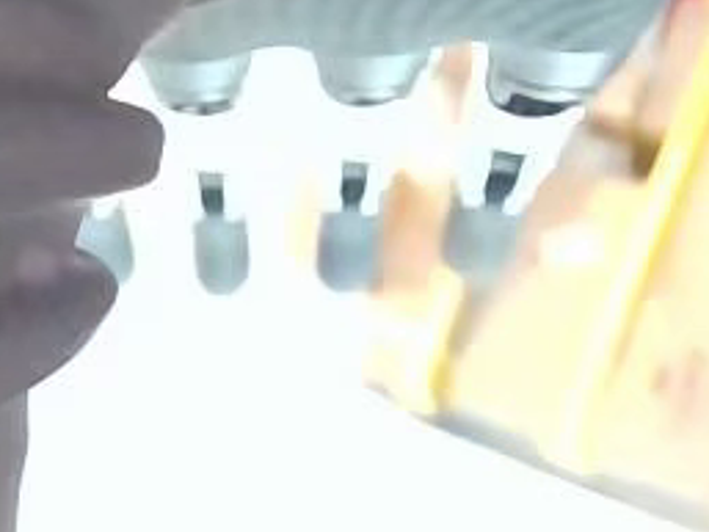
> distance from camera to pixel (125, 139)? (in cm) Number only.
7.1
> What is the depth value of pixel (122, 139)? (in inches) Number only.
2.8
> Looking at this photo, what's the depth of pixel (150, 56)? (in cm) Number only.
14.3
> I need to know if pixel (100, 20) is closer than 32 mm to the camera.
no
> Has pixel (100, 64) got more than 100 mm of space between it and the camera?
no
